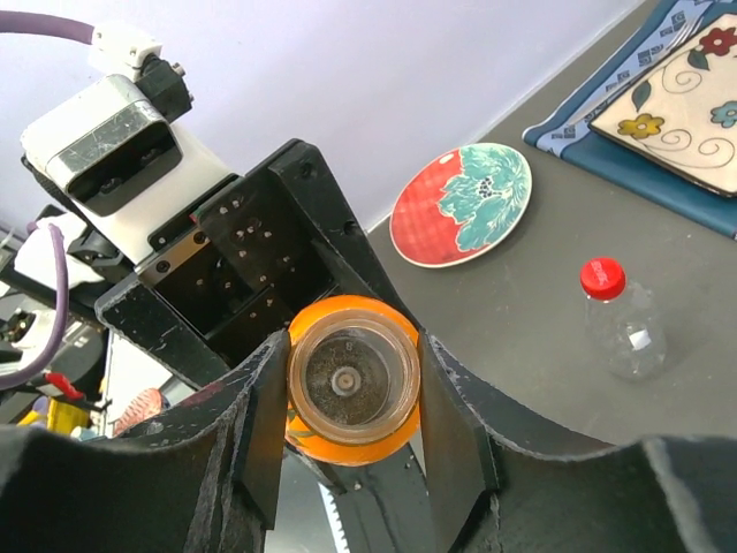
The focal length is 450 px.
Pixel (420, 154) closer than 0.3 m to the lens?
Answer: no
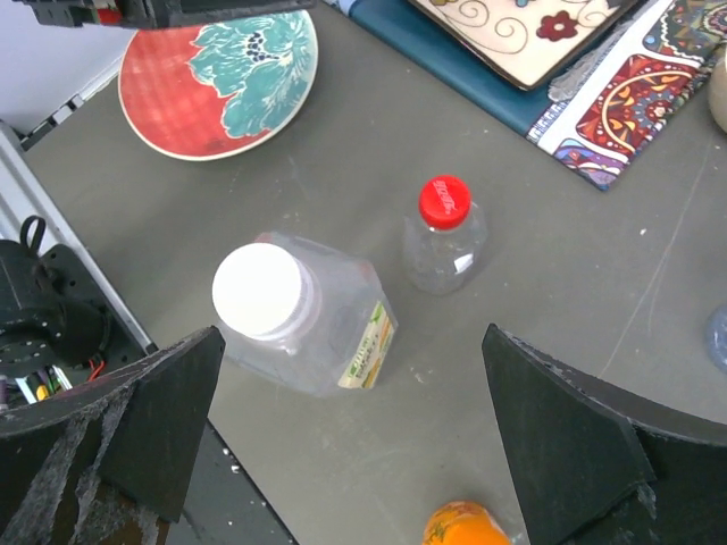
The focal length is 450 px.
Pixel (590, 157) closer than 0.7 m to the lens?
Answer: yes
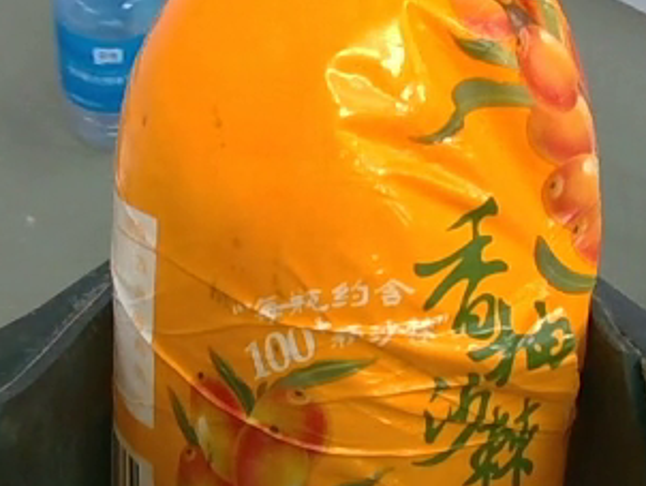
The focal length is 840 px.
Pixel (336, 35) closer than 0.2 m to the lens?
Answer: yes
